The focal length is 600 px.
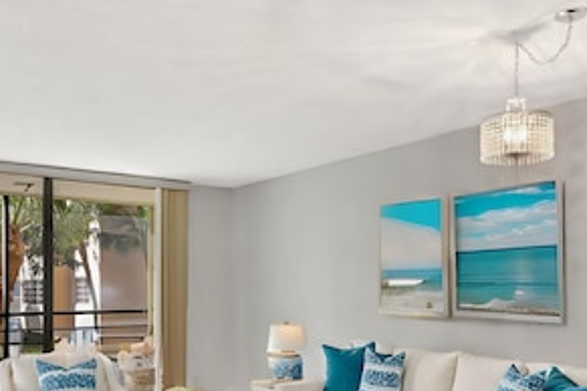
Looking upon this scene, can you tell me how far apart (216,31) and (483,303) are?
255 cm

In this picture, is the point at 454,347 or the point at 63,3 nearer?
the point at 63,3

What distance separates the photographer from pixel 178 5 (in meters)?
2.50

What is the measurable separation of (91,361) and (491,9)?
3.54 meters

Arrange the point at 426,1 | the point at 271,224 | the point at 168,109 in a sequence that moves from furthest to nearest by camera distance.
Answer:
the point at 271,224, the point at 168,109, the point at 426,1

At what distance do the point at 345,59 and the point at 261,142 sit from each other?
1850 mm

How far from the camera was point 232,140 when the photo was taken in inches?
187

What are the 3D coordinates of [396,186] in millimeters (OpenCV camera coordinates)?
(856, -60, 4860)

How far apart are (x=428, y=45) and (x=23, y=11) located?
1720mm

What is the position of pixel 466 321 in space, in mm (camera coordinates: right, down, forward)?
(1274, 925, 4178)

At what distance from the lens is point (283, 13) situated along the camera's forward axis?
2.55 meters

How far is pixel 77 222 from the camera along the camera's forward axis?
21.2ft

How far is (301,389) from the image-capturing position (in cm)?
437

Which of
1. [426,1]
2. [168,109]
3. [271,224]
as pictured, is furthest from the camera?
[271,224]

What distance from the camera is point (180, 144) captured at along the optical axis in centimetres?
487

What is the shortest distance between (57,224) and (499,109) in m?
4.48

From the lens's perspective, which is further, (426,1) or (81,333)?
(81,333)

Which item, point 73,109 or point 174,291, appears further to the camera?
point 174,291

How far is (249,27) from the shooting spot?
2.70m

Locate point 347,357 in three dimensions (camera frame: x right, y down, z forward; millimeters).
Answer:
(426, 1253, 4436)

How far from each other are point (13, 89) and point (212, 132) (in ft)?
4.44

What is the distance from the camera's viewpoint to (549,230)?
366 cm

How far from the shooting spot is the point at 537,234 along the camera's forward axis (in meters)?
3.72
